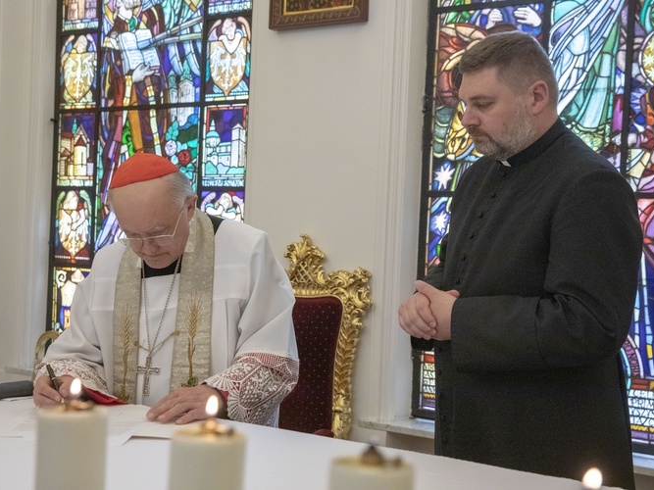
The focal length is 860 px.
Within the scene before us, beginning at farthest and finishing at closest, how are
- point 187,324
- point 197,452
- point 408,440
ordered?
point 408,440 → point 187,324 → point 197,452

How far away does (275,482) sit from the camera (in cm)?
195

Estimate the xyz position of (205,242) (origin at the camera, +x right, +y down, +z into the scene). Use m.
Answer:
(-0.48, -0.01, 3.38)

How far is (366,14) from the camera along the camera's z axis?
486 cm

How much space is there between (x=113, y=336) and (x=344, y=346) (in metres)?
1.81

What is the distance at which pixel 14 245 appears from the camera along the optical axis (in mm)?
6415

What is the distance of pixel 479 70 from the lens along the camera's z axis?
8.18 feet

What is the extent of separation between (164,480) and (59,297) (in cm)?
477

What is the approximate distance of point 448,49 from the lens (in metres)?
4.91

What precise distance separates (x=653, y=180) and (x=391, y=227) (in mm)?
1391

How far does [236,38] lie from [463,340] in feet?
12.6

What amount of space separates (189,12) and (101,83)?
0.91 m

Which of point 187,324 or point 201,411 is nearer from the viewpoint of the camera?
point 201,411

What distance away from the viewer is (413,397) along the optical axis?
16.3 feet

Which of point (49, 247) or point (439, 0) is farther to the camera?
point (49, 247)

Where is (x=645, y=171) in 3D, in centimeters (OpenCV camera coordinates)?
(158, -36, 427)

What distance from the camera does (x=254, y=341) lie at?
123 inches

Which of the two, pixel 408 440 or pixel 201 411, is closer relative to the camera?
pixel 201 411

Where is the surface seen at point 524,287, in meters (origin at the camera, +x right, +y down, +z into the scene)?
(0.57, 0.12, 2.48)

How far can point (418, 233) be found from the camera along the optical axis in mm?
4921

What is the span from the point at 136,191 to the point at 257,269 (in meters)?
0.57

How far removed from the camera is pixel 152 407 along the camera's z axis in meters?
2.86

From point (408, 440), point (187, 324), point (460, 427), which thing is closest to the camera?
point (460, 427)
